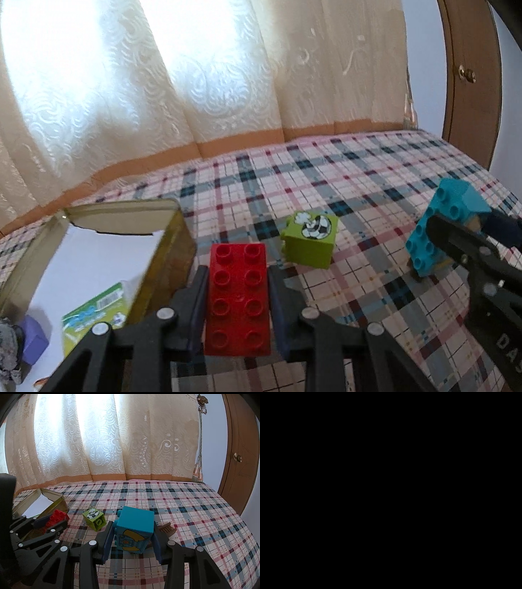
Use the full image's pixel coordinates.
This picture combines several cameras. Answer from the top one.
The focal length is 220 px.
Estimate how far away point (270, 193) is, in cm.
25.8
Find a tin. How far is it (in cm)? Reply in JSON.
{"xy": [171, 243], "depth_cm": 15.6}
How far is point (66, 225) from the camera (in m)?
0.229
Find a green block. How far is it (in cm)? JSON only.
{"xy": [310, 240], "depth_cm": 15.3}
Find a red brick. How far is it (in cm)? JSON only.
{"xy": [238, 299], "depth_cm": 10.0}
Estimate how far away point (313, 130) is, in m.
0.356
